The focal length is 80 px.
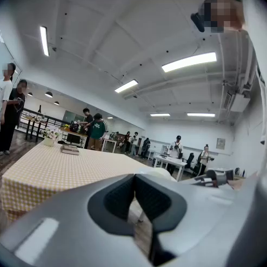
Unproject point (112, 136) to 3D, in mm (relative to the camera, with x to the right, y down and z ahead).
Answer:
(-1471, 211, 5662)

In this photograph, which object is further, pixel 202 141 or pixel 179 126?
pixel 179 126

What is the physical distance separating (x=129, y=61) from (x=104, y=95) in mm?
2087

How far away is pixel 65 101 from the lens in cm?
390.7

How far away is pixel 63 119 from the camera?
4.177 m

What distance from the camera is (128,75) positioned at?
3029 millimetres

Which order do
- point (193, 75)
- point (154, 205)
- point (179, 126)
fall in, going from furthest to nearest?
1. point (179, 126)
2. point (193, 75)
3. point (154, 205)

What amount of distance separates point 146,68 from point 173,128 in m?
4.083

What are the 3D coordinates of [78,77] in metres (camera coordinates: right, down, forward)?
(-2.386, -2.460, 2.746)

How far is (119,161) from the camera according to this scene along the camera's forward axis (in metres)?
0.927

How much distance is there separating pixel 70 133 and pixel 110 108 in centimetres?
253.0

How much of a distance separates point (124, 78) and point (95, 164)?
3.752 m

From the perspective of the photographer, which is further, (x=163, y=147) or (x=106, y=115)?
(x=106, y=115)

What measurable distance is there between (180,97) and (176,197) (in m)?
4.263

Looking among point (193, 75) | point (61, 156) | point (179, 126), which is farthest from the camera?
point (179, 126)

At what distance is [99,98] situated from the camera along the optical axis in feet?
11.963

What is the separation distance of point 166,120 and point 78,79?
574.7 cm

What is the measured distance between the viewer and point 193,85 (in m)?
2.249

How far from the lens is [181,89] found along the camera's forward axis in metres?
2.864

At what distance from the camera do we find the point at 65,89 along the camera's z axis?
100.69 inches

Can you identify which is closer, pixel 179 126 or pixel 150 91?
pixel 150 91

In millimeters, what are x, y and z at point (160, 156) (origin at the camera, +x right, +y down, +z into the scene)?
(869, 746, 2536)

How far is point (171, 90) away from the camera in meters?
3.090
